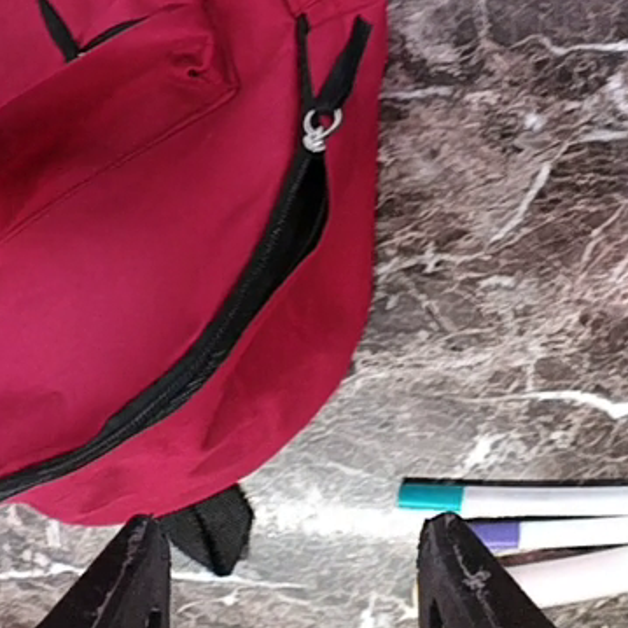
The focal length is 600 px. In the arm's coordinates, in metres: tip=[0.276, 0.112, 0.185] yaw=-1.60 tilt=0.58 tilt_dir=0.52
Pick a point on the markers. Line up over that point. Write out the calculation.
Markers: pixel (527, 497)
Going straight down, the gripper lands at: (420, 369)
Offset right in the image ≈ 0.052 m
Offset up in the image ≈ -0.058 m
Image right, in the arm's axes = (cos(yaw), sin(yaw)) = (cos(-1.60), sin(-1.60)) = (-0.029, -1.000)
Image up, in the arm's axes = (-sin(yaw), cos(yaw)) = (1.000, -0.029)
Move = offset right × image right + offset up × image up = 0.052 × (-0.029, -1.000) + (-0.058) × (1.000, -0.029) = (-0.060, -0.050) m
Goal = tip + move = (0.276, 0.112) + (-0.060, -0.050) = (0.216, 0.062) m
Distance to move = √((-0.060)² + (-0.050)²) = 0.078 m
Already lined up (within 0.02 m)? 0.078 ≥ 0.02, so no
